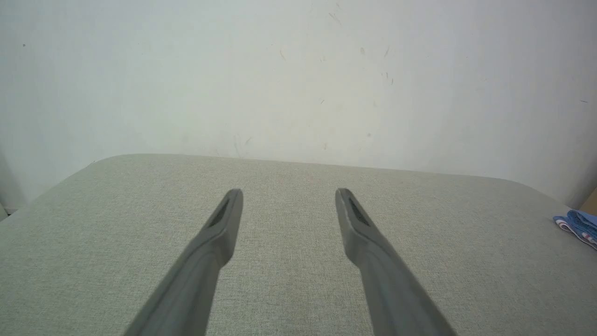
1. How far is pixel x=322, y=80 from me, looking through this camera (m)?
0.602 m
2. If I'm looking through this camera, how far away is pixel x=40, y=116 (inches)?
24.6 in
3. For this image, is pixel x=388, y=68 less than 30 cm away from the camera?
no
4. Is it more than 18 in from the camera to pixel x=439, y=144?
yes
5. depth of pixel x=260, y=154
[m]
0.703 m
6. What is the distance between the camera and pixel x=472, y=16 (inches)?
21.1 in
